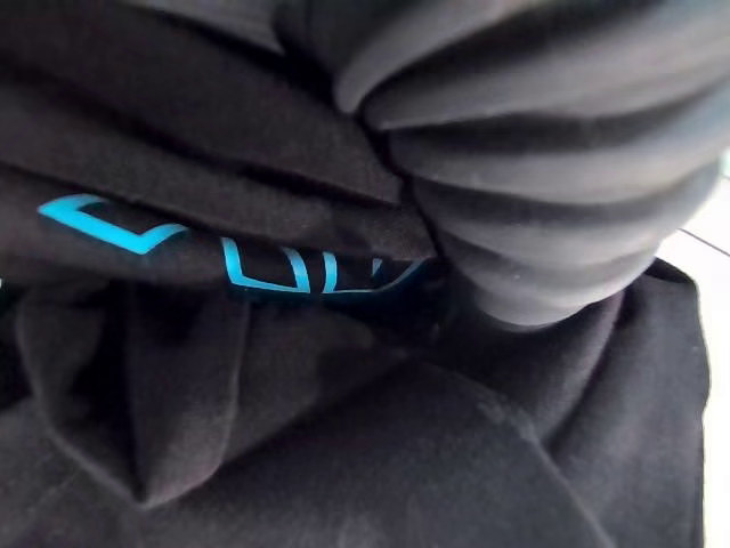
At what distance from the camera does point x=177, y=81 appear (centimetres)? 6.5 cm
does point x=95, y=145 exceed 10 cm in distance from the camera no
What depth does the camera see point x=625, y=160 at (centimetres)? 4.7 cm
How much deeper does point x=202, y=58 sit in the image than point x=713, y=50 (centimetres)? 2.3 cm
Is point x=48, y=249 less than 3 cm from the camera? no
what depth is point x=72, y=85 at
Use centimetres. 6.5 cm
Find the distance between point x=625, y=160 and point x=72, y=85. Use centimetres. 9.5 cm
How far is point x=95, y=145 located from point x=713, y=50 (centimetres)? 10.1 cm
